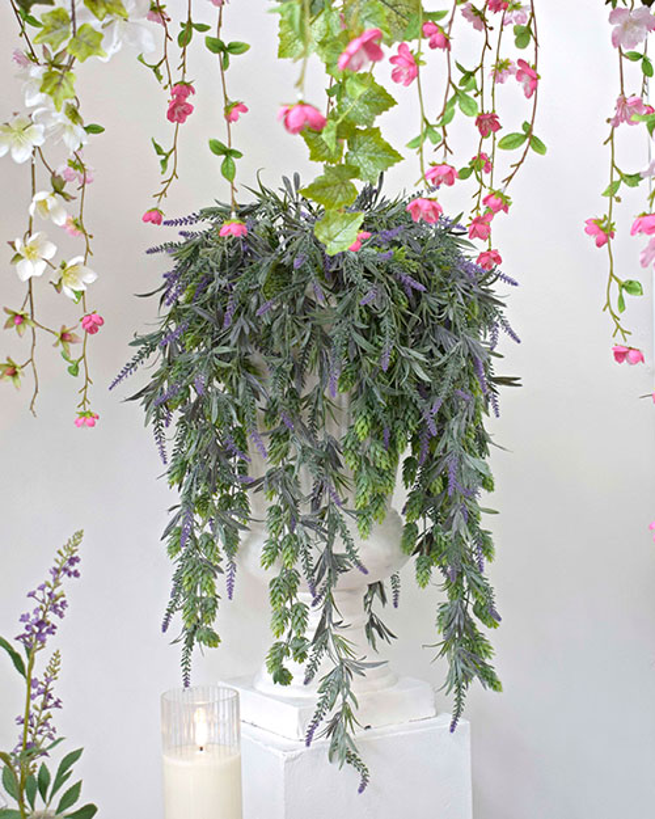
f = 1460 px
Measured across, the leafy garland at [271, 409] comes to 0.48 metres.
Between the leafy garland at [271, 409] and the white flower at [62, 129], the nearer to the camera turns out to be the white flower.
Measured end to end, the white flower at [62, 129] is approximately 0.07 metres.
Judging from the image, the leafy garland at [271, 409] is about 0.86 metres long.
